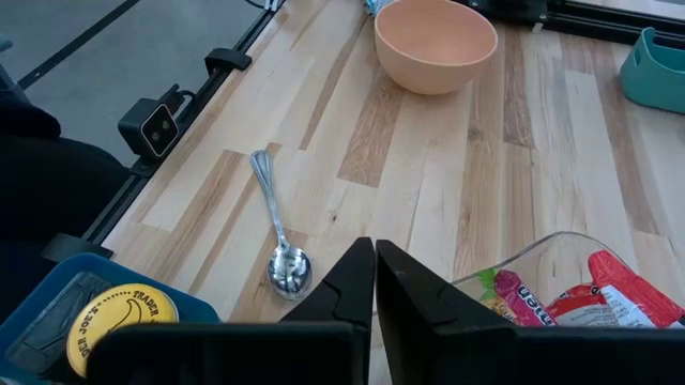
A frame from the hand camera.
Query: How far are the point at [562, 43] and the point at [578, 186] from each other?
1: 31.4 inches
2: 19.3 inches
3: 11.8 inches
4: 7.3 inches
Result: 3
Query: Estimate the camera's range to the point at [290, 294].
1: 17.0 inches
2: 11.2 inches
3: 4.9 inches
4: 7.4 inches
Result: 2
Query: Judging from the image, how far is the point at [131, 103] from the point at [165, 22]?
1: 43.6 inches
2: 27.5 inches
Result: 2
